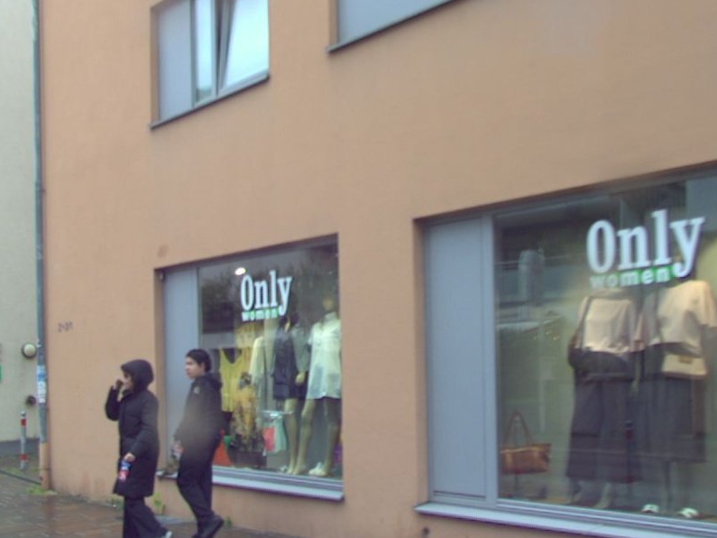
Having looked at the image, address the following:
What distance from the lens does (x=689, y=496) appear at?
639cm

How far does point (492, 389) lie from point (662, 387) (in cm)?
114

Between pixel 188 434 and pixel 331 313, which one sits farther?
pixel 331 313

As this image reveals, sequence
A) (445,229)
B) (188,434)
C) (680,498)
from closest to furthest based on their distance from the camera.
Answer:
1. (680,498)
2. (445,229)
3. (188,434)

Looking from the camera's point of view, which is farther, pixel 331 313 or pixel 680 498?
pixel 331 313

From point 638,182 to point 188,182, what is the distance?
470 centimetres

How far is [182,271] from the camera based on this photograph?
9710mm

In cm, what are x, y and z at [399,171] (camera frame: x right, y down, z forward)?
(31, -73, 733)

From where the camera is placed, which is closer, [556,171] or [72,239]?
[556,171]

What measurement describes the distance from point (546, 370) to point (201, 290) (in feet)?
13.0

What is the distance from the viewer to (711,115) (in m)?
5.58

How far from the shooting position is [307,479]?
26.5 ft

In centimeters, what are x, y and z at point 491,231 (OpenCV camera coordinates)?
(96, -26, 679)

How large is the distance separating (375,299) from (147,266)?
3.55 meters

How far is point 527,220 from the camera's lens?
24.1 ft

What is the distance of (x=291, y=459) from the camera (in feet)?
31.2

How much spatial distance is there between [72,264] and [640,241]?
759cm

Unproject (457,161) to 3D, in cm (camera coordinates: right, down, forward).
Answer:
(72, -77, 695)

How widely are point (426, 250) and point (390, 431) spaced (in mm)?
1435

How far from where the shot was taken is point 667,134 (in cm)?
580

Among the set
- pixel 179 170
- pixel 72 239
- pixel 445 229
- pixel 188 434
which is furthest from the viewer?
pixel 72 239

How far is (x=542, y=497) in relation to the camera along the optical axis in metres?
6.40

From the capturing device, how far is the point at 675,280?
6371 millimetres
